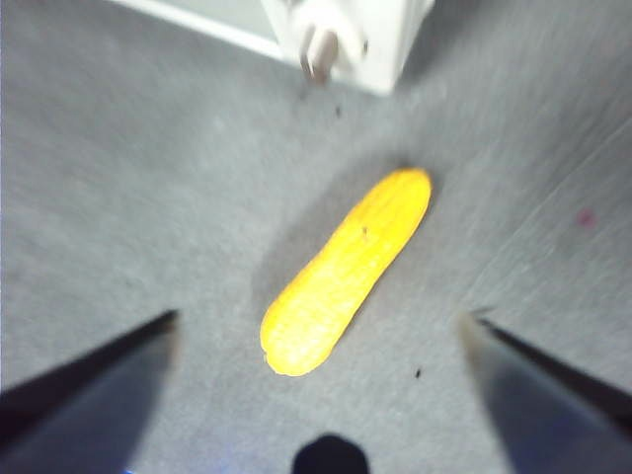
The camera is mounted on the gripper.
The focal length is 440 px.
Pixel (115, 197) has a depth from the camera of 283 mm.
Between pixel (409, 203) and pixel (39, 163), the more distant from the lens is pixel (39, 163).
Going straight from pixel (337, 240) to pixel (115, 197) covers 148 mm.
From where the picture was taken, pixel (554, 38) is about 265 mm away.
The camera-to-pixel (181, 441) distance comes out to 276 mm.
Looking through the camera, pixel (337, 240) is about 241 mm away.
